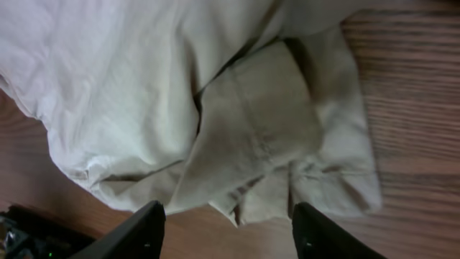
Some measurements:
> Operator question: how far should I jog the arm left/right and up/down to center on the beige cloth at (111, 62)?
left: 7.4 cm and up: 4.8 cm
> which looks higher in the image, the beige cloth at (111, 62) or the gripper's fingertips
the beige cloth at (111, 62)
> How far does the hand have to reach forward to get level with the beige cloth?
around 7.9 cm
